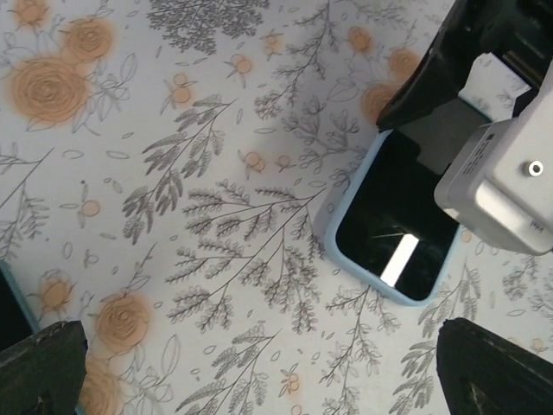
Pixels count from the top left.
What's the camera depth reading for the spot at pixel (x=66, y=124)? Answer in millimeters. Looks like 210 mm.
Between the spot at pixel (x=156, y=105) and the spot at pixel (x=507, y=115), which is at greater depth? The spot at pixel (x=507, y=115) is further away.
Quick one: depth of the spot at pixel (x=532, y=267)? Answer in millimeters. About 266 mm from the camera.
distance from camera to the spot at pixel (x=257, y=212)? Answer in millimeters. The depth is 226 mm.
